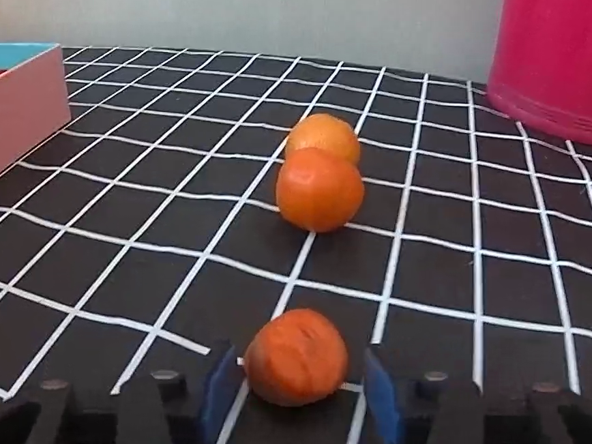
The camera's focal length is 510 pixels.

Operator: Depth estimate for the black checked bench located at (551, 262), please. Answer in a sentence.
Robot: It's about 8.6 inches away.
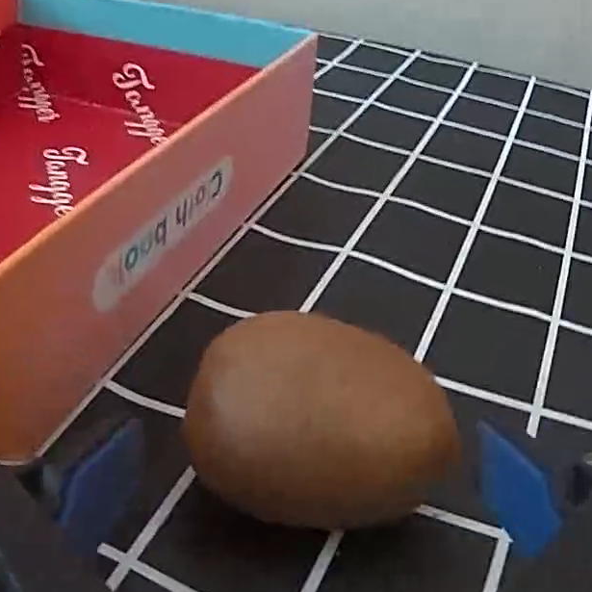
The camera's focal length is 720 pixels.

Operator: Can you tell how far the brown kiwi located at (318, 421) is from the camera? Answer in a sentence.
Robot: The depth is 4.9 inches.
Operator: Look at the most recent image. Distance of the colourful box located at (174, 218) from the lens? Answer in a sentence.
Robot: The depth is 8.1 inches.
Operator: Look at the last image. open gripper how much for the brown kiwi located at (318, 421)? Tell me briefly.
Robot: Something like 2.1 inches.
